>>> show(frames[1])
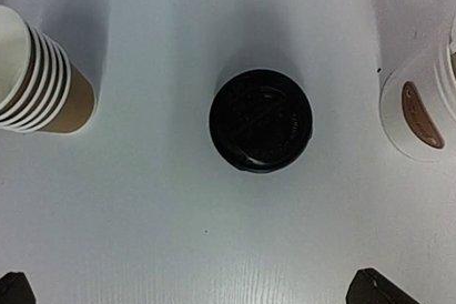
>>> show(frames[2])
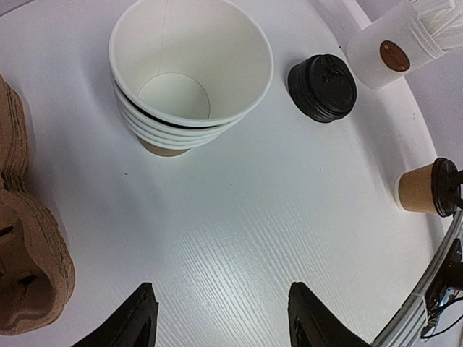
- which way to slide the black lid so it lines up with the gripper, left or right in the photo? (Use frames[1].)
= left
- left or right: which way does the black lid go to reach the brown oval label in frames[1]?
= right
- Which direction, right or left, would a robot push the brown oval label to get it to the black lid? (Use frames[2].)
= left
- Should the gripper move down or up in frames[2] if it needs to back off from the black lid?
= down
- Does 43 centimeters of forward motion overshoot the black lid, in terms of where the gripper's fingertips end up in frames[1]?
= Yes.
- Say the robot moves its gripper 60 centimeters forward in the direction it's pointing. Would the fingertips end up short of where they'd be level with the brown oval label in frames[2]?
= No.
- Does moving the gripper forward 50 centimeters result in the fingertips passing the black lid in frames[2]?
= Yes.
